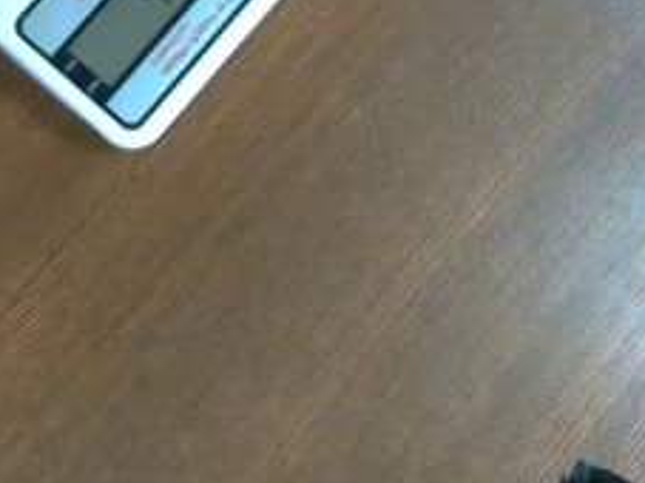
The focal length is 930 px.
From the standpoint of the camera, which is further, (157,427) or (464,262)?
(464,262)

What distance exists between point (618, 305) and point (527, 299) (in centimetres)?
3.3

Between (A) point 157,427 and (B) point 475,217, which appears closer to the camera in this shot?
(A) point 157,427

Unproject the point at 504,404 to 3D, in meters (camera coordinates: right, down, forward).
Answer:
(0.061, 0.056, 0.345)

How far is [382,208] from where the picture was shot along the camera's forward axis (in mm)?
341

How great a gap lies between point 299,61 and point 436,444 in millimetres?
143

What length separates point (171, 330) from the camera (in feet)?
1.055

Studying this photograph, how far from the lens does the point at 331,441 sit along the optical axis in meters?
0.331

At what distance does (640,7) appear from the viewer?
368mm

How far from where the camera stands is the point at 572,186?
0.356 m

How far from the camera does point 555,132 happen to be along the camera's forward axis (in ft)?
1.170

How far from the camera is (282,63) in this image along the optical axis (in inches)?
13.27

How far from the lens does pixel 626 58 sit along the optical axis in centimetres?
36.5

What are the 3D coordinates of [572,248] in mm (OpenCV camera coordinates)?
(86, 2, 355)

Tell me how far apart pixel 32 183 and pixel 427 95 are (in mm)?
146

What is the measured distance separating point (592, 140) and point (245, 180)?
12.8 cm

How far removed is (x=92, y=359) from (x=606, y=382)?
0.593 ft

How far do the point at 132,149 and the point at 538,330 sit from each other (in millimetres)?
157

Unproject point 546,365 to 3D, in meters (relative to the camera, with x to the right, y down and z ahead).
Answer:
(0.076, 0.043, 0.349)

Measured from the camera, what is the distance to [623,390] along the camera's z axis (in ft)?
1.163
